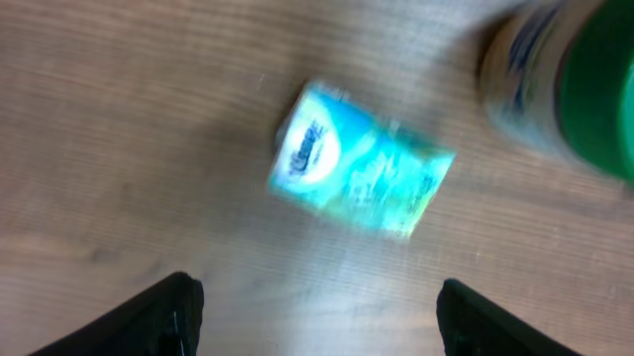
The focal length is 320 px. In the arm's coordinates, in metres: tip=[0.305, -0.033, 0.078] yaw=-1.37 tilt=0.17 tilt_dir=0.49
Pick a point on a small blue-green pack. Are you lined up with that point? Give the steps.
Small blue-green pack: at (360, 169)
Where the gripper would land: (322, 211)
Error right in the picture ≈ 0.017 m
Error up in the picture ≈ 0.022 m
Picture right, in the arm's axes = (cos(yaw), sin(yaw)) = (cos(-1.37), sin(-1.37)) = (0.199, -0.980)
Picture up, in the arm's axes = (-sin(yaw), cos(yaw)) = (0.980, 0.199)
Move = error right · picture right + error up · picture up = 0.017 · (0.199, -0.980) + 0.022 · (0.980, 0.199) = (0.025, -0.012) m
New position = tip + move = (0.305, -0.033) + (0.025, -0.012) = (0.330, -0.045) m
Length of the move = √(0.025² + (-0.012)²) = 0.028 m
Lined up (within 0.02 m)? 0.028 ≥ 0.02, so no
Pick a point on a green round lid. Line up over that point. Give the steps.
Green round lid: at (597, 75)
Where the gripper would land: (322, 211)
Error right in the picture ≈ 0.073 m
Error up in the picture ≈ 0.063 m
Picture right, in the arm's axes = (cos(yaw), sin(yaw)) = (cos(-1.37), sin(-1.37)) = (0.199, -0.980)
Picture up, in the arm's axes = (-sin(yaw), cos(yaw)) = (0.980, 0.199)
Move = error right · picture right + error up · picture up = 0.073 · (0.199, -0.980) + 0.063 · (0.980, 0.199) = (0.076, -0.059) m
New position = tip + move = (0.305, -0.033) + (0.076, -0.059) = (0.381, -0.092) m
Length of the move = √(0.076² + (-0.059)²) = 0.096 m
Lined up before the move (within 0.02 m)? 0.096 ≥ 0.02, so no
